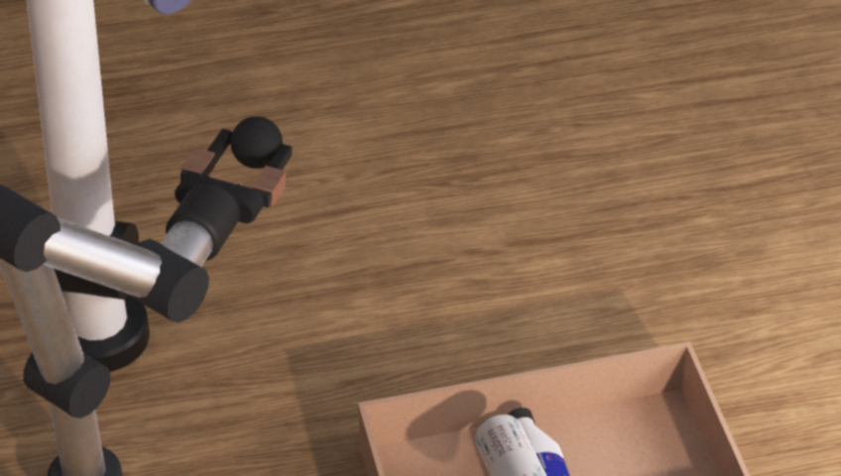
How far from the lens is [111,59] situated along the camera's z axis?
111.96 inches

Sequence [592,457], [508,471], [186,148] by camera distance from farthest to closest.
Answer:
[186,148], [592,457], [508,471]

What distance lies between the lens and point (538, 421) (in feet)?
7.829

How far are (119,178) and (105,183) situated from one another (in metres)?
0.376

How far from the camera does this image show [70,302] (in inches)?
94.54

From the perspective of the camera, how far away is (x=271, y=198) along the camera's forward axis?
2216 mm

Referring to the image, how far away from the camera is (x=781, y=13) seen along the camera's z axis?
290.7 cm

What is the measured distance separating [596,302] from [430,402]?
0.958 feet

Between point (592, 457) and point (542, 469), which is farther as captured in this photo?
point (592, 457)

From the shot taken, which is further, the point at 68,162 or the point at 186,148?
the point at 186,148

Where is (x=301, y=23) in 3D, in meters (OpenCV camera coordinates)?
(-0.162, -0.293, 2.896)

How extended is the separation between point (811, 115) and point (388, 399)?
30.54 inches

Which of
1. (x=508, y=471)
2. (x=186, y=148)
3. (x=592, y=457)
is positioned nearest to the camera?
(x=508, y=471)

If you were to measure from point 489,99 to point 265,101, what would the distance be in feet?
0.963

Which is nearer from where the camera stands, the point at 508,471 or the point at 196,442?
the point at 508,471

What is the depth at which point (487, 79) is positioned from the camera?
9.220 ft

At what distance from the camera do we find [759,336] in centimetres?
248.1

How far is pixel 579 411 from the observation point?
2397mm

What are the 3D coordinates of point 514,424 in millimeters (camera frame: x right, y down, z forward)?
(99, 198, 2253)

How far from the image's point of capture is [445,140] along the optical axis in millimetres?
2726

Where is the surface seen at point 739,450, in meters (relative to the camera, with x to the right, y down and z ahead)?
(0.354, 0.236, 2.359)

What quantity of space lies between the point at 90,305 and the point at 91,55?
33.3 cm

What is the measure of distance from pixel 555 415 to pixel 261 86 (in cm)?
67.7
